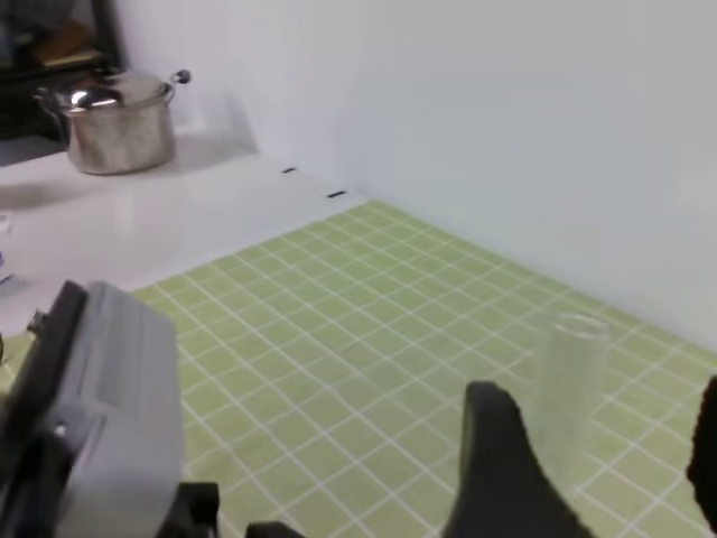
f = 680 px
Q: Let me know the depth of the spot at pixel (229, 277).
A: 878 mm
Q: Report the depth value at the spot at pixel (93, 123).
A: 1187 mm
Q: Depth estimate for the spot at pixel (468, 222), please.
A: 931 mm
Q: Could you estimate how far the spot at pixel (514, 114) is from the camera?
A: 804 mm
